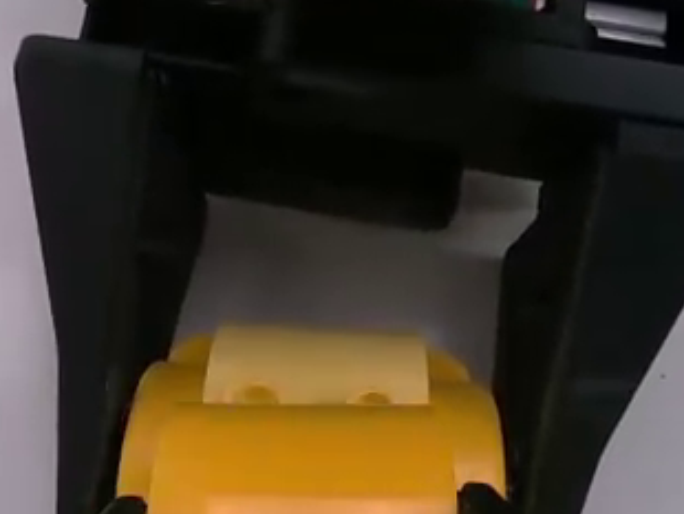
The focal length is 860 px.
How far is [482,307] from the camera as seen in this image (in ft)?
0.577

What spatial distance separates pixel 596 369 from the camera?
12.1 centimetres

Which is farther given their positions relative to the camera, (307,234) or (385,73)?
(307,234)

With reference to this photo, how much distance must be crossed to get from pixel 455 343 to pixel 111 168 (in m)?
0.079

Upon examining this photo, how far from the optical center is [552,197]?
5.49 inches

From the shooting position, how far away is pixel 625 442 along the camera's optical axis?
161 mm

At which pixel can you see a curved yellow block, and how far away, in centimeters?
(303,512), 8.6 centimeters

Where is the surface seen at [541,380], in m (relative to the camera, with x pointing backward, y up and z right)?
(-0.125, -0.018, 0.028)

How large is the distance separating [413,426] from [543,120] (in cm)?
5.1

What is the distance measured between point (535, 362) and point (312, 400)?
38 millimetres

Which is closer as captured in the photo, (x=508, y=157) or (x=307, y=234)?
(x=508, y=157)

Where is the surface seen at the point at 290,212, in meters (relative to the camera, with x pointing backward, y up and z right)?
(-0.185, 0.010, -0.011)

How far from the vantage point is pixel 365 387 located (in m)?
0.112

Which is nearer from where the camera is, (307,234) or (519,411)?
(519,411)

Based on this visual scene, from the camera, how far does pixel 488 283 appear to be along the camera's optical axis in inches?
7.05

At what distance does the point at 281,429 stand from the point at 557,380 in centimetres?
4.6

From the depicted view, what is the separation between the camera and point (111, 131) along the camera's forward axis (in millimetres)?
121

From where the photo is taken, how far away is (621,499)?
15.5 centimetres
